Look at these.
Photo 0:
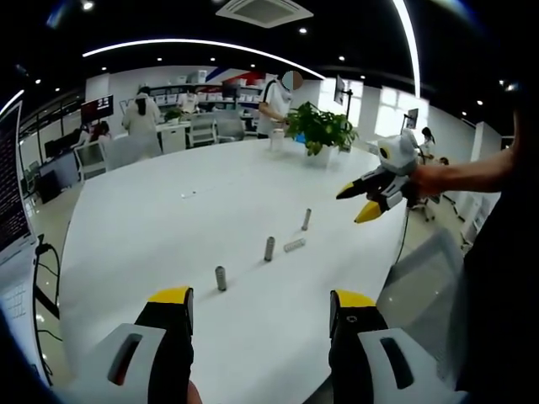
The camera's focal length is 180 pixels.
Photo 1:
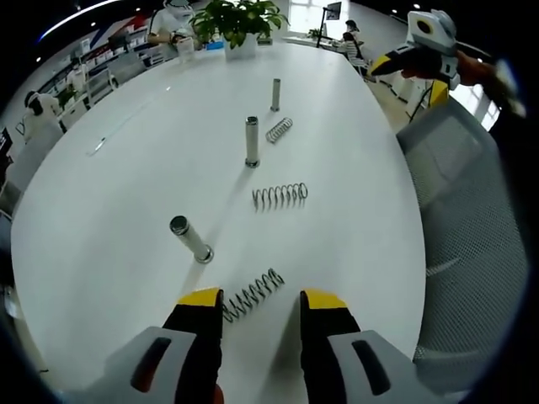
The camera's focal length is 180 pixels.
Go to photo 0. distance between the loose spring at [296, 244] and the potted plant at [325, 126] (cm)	64
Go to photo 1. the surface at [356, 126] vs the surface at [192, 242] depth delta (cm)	16
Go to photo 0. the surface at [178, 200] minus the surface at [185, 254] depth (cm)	17
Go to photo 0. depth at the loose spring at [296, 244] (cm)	39
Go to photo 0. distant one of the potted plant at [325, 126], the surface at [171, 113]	surface at [171, 113]
